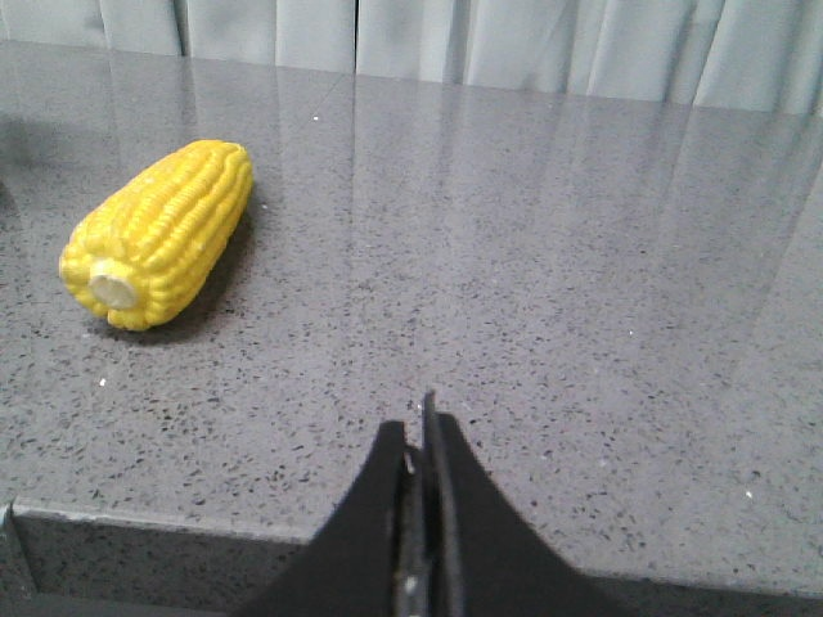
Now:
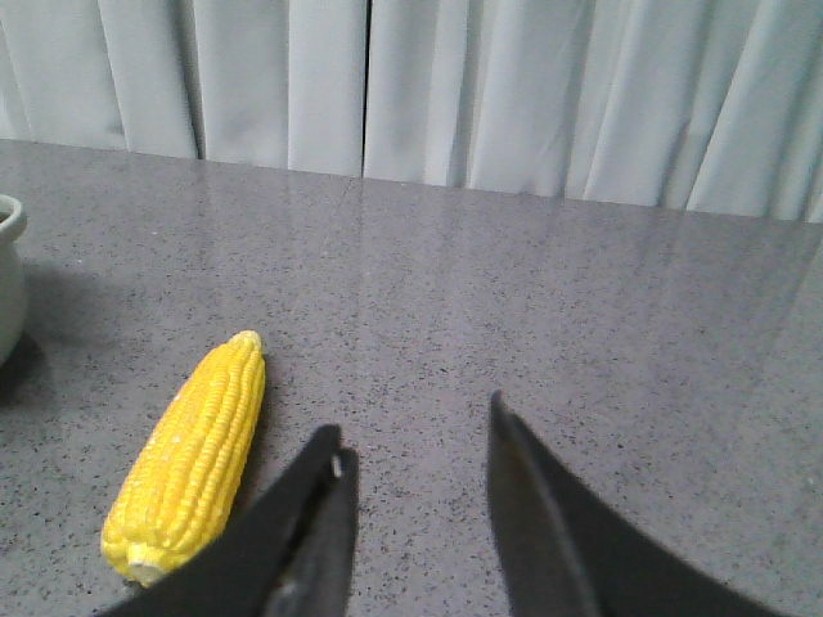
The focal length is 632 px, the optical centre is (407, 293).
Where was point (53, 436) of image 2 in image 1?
[13, 227]
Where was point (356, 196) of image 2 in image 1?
[348, 90]
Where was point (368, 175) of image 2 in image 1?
[360, 71]
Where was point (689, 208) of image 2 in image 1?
[696, 103]
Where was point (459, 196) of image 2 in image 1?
[456, 91]
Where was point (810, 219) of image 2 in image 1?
[821, 113]
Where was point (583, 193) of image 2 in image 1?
[586, 88]
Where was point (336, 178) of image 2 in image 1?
[327, 73]
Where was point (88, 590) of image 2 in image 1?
on the gripper
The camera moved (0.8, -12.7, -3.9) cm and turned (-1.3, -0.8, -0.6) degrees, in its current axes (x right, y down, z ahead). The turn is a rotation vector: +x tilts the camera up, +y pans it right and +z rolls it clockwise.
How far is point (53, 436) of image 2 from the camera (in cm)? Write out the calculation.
In image 1: (13, 227)
Lens distortion: small
Corrected for the turn = (13, 227) rotated by (1.3, 0.8, 0.6) degrees = (25, 209)
Disparity in y = 209 - 436 = -227 px
Pixels from centre = 209 - 293 = -84 px
Depth = (focal length * move down - pixels from centre * move ahead) / disparity = (632 * (-12.7) - (-84) * (-3.9)) / (-227) = (-8026.4 - 327.6) / (-227) = -8354 / (-227) = 36.8 cm
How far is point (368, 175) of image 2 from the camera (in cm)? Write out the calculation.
In image 1: (360, 71)
Lens distortion: small
Corrected for the turn = (360, 71) rotated by (1.3, 0.8, 0.6) degrees = (371, 55)
Disparity in y = 55 - 175 = -120 px
Pixels from centre = 55 - 293 = -238 px
Depth = (focal length * move down - pixels from centre * move ahead) / disparity = (632 * (-12.7) - (-238) * (-3.9)) / (-120) = (-8026.4 - 928.2) / (-120) = -8954.6 / (-120) = 74.6 cm
